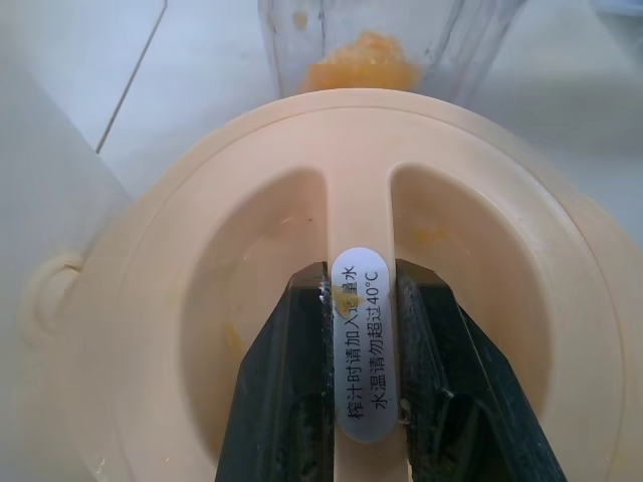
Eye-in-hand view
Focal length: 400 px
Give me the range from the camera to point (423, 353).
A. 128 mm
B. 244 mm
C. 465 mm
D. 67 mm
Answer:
D
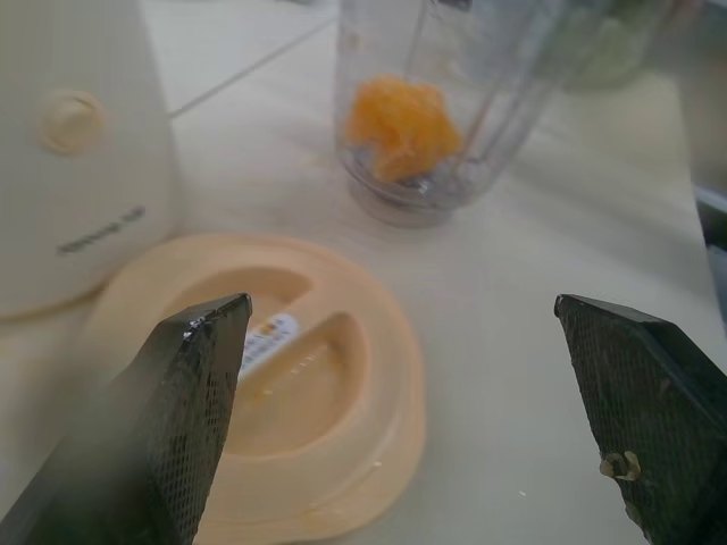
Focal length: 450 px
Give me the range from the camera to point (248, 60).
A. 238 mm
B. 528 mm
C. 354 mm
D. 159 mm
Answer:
C
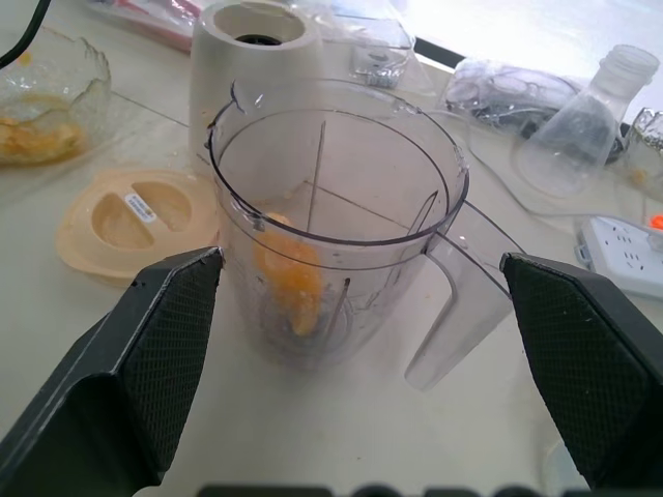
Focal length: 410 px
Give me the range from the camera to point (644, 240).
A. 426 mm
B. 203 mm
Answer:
A
